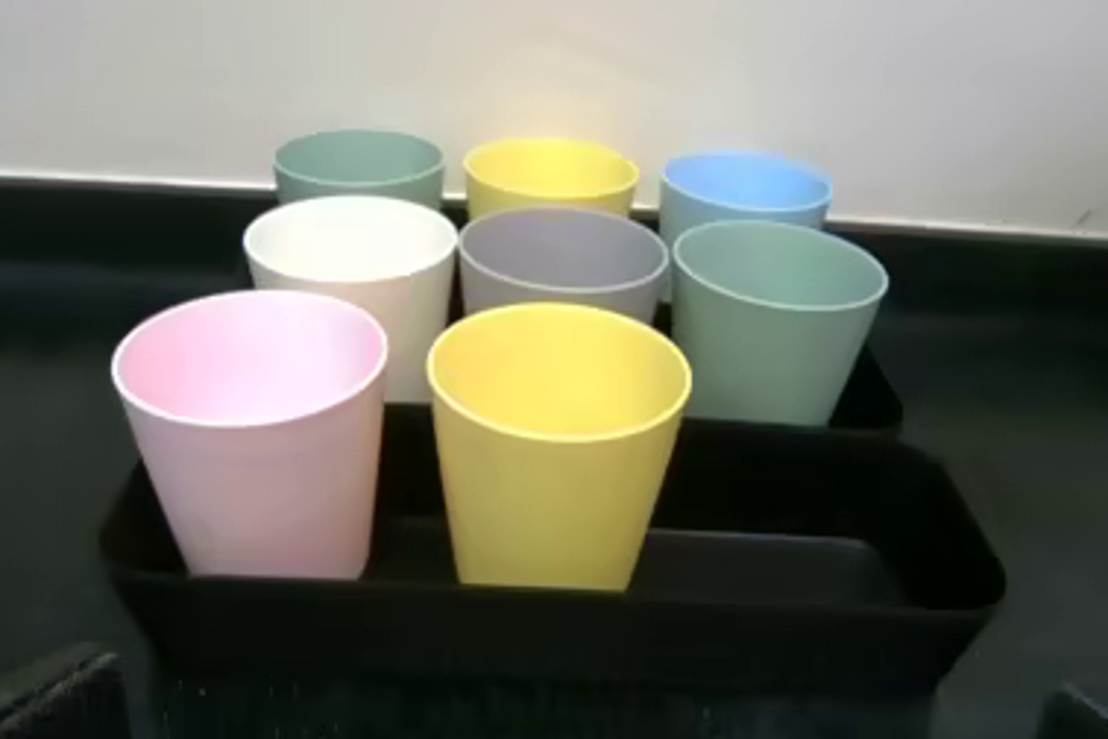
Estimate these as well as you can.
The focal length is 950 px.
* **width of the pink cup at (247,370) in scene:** 6.5 cm
